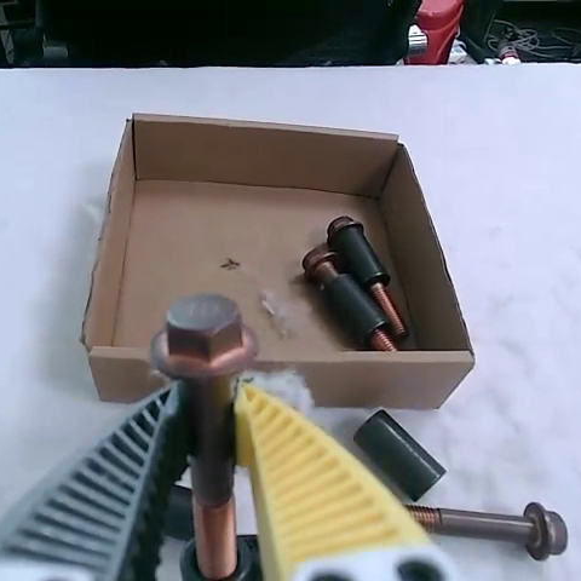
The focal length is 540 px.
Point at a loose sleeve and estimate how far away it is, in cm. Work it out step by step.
Pixel: (400, 450)
Endpoints: (381, 472), (413, 439)
Size in pixels = √((413 − 381)² + (472 − 439)²) = 46 px
Actual size ≈ 1.9 cm
Distance = focal length × actual size ÷ size in pixels = 540 × 1.9 ÷ 46 = 22.3 cm
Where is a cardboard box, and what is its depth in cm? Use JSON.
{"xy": [264, 144], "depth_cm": 32.2}
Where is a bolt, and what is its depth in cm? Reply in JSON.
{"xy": [203, 338], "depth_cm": 10.8}
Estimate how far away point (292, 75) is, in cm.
44.7
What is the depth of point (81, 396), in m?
0.244
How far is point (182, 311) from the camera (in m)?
0.114
